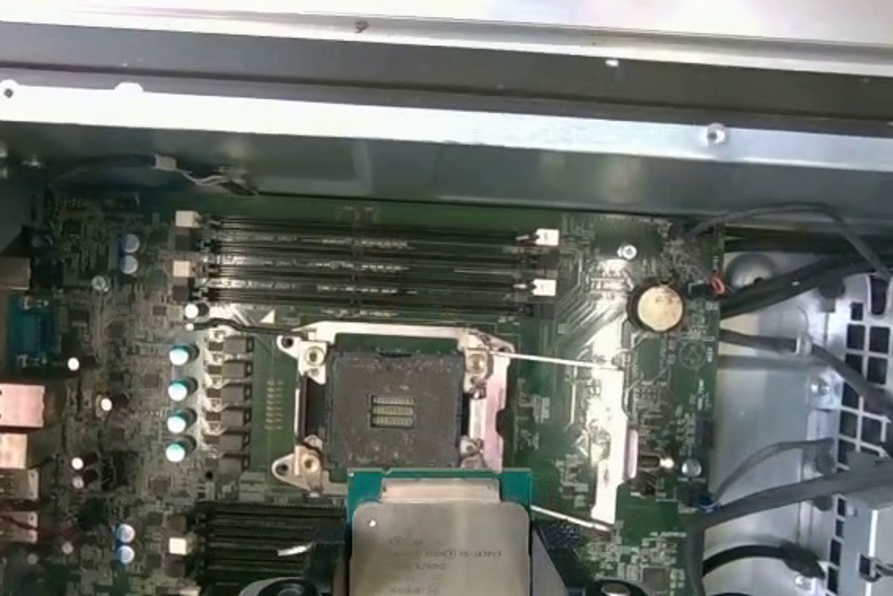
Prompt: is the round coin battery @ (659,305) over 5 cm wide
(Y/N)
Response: N

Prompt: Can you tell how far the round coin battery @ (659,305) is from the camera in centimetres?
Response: 27.0 cm

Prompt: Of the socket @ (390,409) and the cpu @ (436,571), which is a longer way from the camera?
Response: the socket

